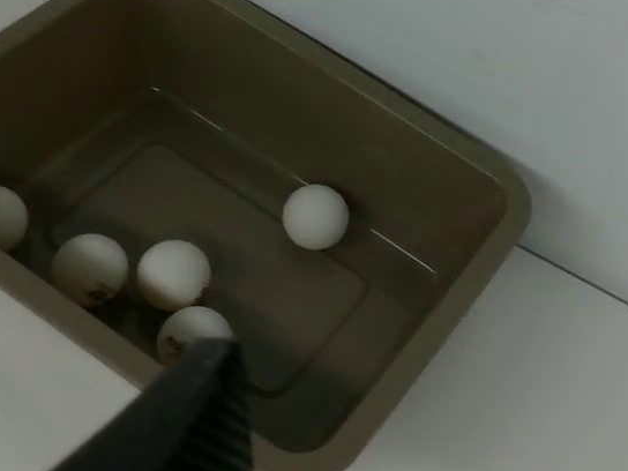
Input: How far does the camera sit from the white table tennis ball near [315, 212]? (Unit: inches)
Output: 25.1 in or so.
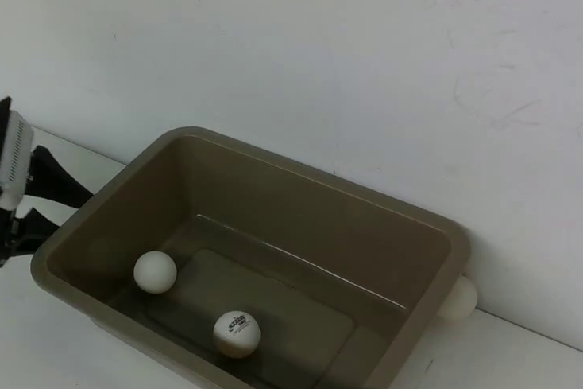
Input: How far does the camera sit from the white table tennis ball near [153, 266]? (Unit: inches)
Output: 26.1 in or so.
